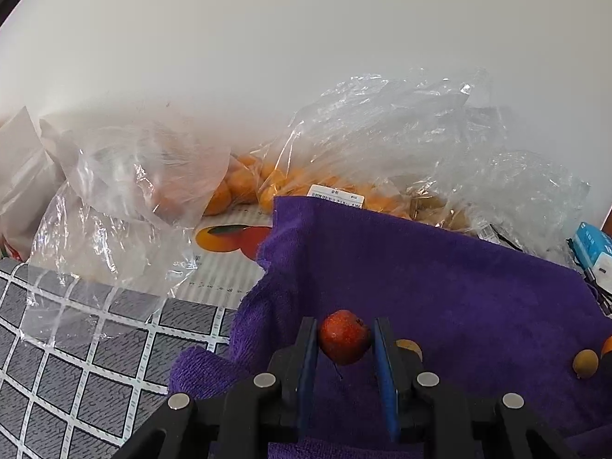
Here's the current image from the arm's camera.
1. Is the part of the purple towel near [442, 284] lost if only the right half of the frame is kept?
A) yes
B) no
B)
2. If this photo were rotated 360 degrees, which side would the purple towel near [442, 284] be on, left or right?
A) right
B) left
A)
